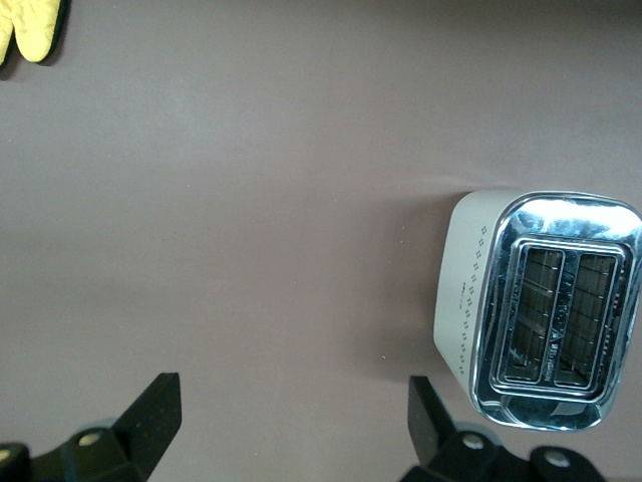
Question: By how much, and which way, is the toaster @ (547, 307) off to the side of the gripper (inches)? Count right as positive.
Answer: +9.6

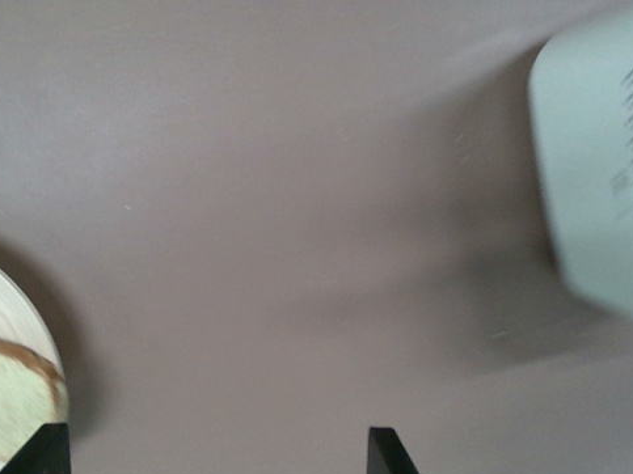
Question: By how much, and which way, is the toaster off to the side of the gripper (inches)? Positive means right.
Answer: +10.6

